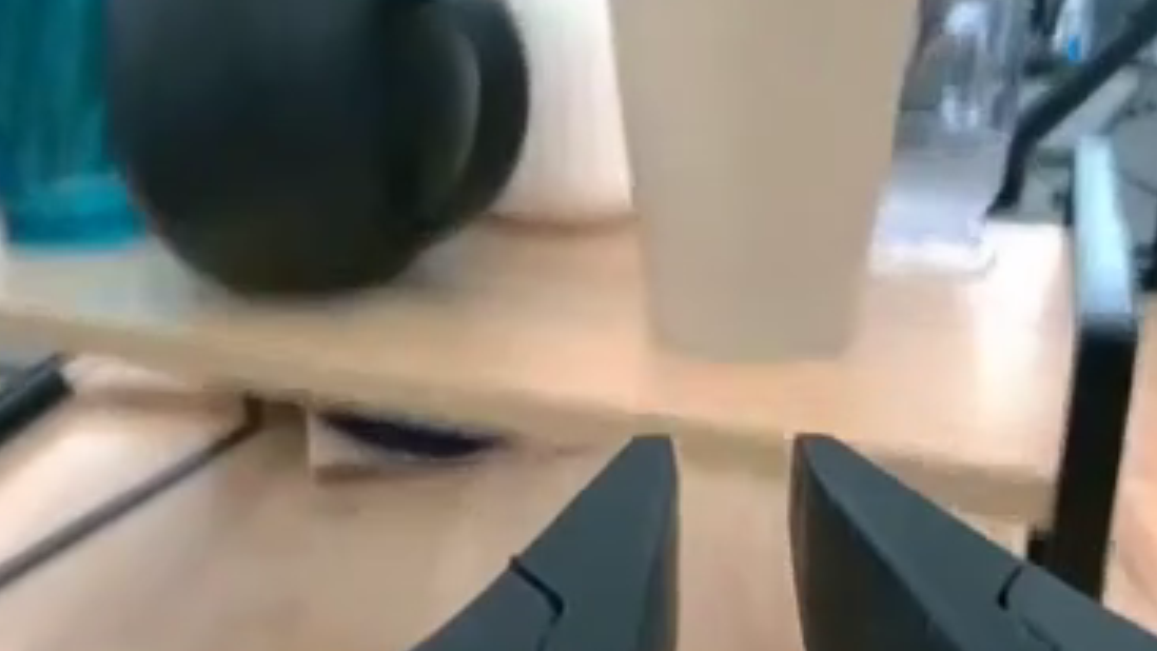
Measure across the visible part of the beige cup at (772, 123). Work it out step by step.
Actual size ~ 6.3 cm
Endpoints: (627, 123), (893, 123)
Size in the image = 893 - 627 = 266 px
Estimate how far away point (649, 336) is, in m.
0.271
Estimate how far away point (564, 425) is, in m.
0.234
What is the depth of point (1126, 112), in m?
0.819
